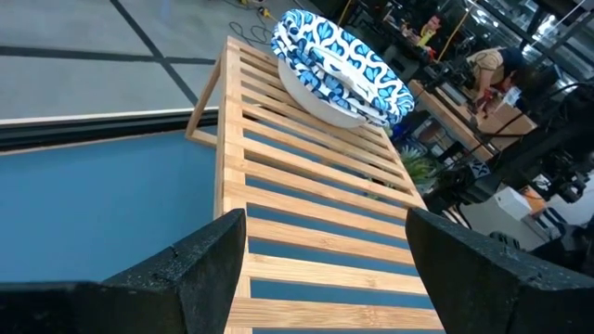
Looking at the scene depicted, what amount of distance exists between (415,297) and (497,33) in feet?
14.771

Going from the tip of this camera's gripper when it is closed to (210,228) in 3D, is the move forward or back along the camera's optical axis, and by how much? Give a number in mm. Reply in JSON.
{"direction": "back", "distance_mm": 23}

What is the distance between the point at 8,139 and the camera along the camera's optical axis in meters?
0.305

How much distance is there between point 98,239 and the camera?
30.2 cm

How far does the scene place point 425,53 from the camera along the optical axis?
3581 millimetres

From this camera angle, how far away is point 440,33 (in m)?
3.785

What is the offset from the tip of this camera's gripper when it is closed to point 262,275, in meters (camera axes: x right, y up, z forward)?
(-0.033, -0.044, 0.071)

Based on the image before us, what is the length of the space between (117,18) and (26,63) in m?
0.852

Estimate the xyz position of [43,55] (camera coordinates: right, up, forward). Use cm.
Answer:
(-126.5, 56.4, 146.6)

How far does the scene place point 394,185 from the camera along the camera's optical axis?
14.54 inches

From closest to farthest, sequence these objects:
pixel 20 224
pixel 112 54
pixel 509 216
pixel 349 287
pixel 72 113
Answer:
pixel 349 287 → pixel 20 224 → pixel 72 113 → pixel 112 54 → pixel 509 216

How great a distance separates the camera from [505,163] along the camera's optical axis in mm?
613

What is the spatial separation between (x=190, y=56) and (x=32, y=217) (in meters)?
2.188

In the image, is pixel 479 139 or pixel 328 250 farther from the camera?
pixel 479 139

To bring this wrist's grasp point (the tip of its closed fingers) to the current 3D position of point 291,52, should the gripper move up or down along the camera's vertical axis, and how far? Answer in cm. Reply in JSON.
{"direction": "up", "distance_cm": 13.9}

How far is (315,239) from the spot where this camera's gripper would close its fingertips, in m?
0.120

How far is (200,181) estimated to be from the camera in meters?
0.431

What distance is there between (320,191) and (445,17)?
174.39 inches

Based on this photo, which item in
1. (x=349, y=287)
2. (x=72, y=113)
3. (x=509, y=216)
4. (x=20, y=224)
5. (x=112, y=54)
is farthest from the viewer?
(x=509, y=216)

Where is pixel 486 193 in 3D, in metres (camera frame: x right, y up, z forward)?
(0.402, -0.051, 0.642)

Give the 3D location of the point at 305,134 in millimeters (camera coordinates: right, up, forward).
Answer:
(6, 37, 322)

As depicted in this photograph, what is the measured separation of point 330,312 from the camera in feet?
0.614

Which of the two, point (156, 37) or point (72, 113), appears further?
point (156, 37)

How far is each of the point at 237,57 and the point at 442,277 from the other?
13.20 inches

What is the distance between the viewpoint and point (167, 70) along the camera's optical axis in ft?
6.400

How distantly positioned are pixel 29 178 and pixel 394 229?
0.374 m

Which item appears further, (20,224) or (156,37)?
(156,37)
